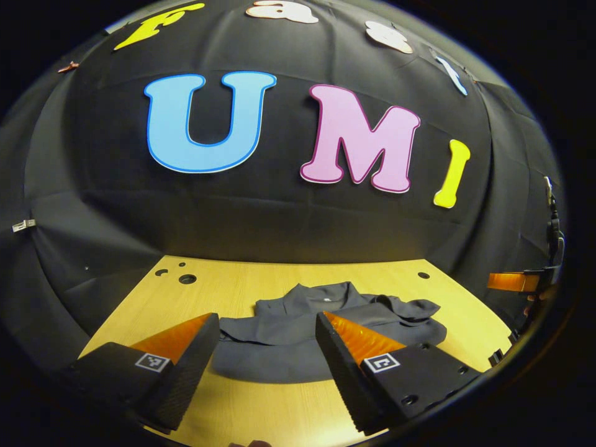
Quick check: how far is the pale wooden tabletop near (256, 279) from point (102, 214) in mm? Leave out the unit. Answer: 561
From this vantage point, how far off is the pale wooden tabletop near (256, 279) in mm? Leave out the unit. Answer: 546
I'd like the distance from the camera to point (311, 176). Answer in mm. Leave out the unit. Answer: 505
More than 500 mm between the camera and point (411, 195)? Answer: yes
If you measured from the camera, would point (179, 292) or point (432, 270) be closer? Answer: point (179, 292)
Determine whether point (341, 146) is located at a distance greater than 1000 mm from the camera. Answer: no
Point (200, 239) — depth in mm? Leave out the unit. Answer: 549
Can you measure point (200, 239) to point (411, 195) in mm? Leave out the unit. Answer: 698
